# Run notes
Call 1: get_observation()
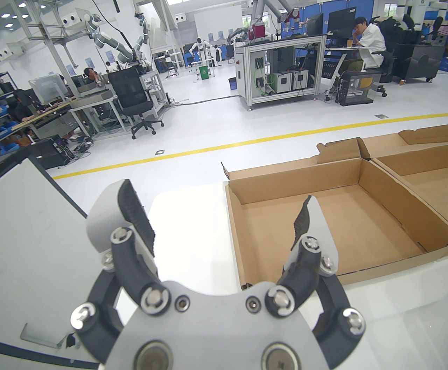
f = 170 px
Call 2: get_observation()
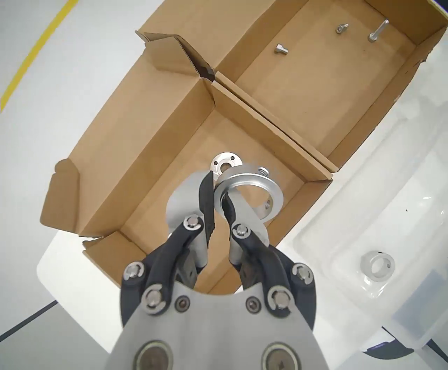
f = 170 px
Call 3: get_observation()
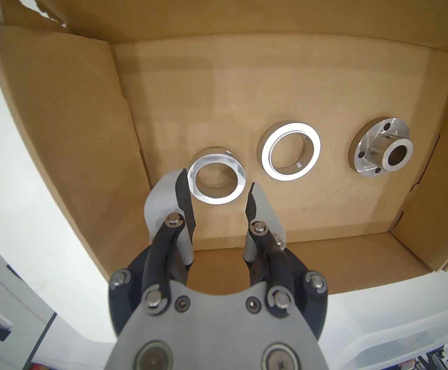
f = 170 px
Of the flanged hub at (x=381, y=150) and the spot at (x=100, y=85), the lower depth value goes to the spot at (x=100, y=85).
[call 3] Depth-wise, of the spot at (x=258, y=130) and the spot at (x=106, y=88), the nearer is the spot at (x=106, y=88).
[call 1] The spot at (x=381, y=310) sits 0.2 meters from the camera.
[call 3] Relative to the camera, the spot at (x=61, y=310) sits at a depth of 0.3 meters.
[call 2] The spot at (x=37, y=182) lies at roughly 1.1 meters from the camera.
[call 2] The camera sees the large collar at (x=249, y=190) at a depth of 0.3 meters.
